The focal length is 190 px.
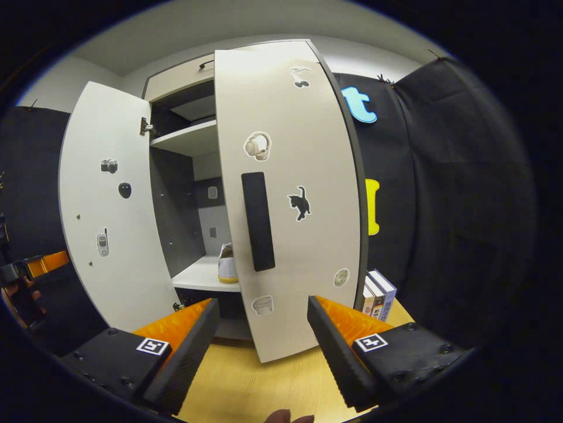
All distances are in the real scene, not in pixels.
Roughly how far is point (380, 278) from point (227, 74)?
2.436 feet

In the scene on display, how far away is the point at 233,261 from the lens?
1.472ft

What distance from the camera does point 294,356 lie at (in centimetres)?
43.3

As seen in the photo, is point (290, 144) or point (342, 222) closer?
point (290, 144)

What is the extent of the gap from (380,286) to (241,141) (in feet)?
1.92

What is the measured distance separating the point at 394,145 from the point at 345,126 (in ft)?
2.52

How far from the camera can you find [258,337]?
12.11 inches

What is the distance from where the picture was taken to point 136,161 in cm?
33.6

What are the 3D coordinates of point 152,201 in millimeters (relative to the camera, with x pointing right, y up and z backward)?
(-328, 33, -400)

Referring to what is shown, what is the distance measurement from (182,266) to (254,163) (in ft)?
1.51

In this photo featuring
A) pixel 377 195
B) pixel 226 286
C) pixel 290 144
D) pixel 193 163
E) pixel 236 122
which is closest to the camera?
pixel 236 122

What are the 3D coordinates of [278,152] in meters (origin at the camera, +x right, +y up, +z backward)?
(-0.003, 0.106, -0.287)

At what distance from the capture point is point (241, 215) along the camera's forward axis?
0.27 m

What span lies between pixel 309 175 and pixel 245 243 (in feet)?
0.54

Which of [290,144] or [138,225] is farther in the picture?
[138,225]

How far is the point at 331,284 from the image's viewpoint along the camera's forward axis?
13.95 inches

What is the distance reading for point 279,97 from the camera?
11.02 inches

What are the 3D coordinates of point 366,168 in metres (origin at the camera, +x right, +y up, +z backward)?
(0.444, 0.248, -0.885)

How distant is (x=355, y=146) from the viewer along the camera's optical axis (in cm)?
34.5

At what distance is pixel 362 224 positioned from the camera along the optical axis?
1.202 ft

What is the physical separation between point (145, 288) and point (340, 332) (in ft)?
1.42

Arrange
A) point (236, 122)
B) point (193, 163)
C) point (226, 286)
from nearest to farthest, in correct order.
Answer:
point (236, 122)
point (226, 286)
point (193, 163)
